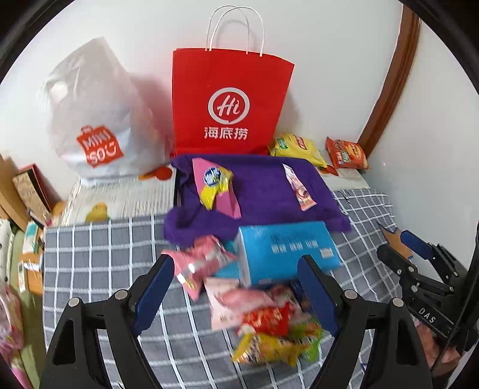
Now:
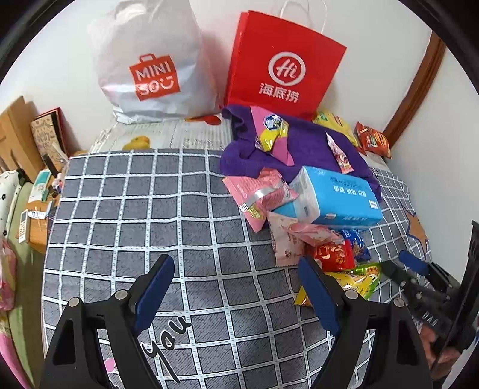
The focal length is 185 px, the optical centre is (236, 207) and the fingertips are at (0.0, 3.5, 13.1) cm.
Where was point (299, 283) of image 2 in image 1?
[238, 342]
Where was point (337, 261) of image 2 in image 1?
[268, 327]
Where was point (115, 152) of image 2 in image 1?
[78, 225]
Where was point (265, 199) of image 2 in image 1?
[196, 272]
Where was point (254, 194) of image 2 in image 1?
[187, 267]
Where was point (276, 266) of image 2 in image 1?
[213, 329]
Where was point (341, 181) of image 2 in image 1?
[284, 237]
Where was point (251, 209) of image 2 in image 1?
[187, 280]
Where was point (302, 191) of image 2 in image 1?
[241, 253]
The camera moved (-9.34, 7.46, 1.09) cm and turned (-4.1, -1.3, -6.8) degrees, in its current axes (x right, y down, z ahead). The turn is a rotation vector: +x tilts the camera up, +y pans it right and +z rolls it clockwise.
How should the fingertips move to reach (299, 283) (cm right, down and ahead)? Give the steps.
In image 1: (238, 342)
Lens distortion: too large to triangulate
Depth by eye ≈ 21.0 cm
Right of the camera ≈ 8.0 cm
Down from the camera ≈ 9.6 cm
Offset = (right, down, depth) − fingertips = (8.0, 9.6, 21.0) − (0.0, 3.5, 13.1) = (8.0, 6.1, 7.9) cm
Between the fingers? no
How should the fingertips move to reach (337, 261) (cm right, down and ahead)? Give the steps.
In image 1: (268, 327)
Lens distortion: too large to triangulate
Depth by eye ≈ 19.0 cm
Right of the camera ≈ 12.1 cm
Down from the camera ≈ 6.4 cm
Offset = (right, down, depth) − fingertips = (12.1, 6.4, 19.0) − (0.0, 3.5, 13.1) = (12.1, 2.9, 5.9) cm
Between the fingers? no
